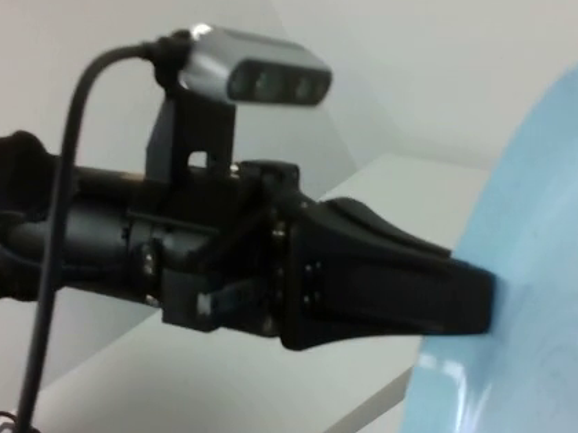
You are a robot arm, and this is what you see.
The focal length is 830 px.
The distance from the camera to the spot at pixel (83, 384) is 1.110m.
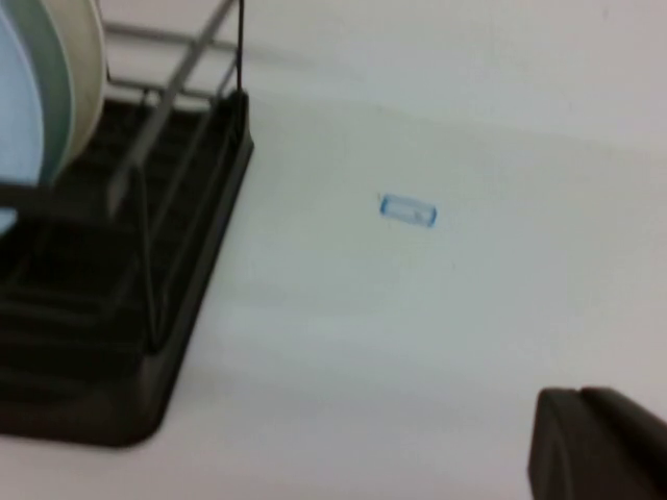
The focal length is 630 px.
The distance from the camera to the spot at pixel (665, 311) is 0.380m.
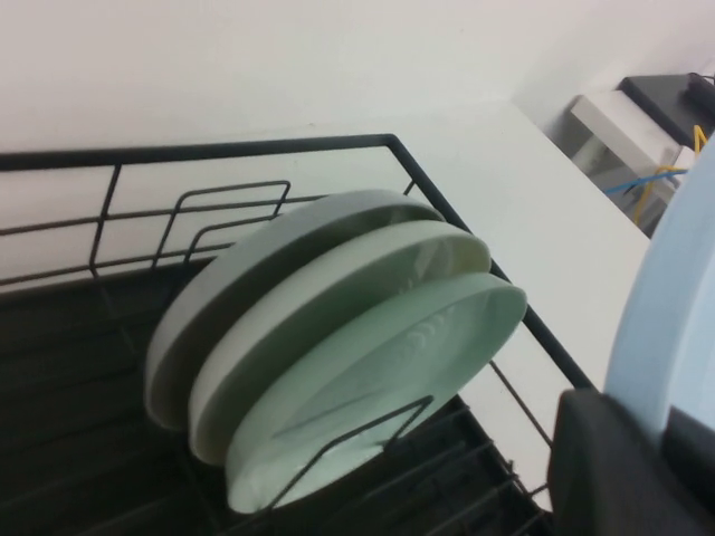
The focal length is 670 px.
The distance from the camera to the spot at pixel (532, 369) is 0.582m.
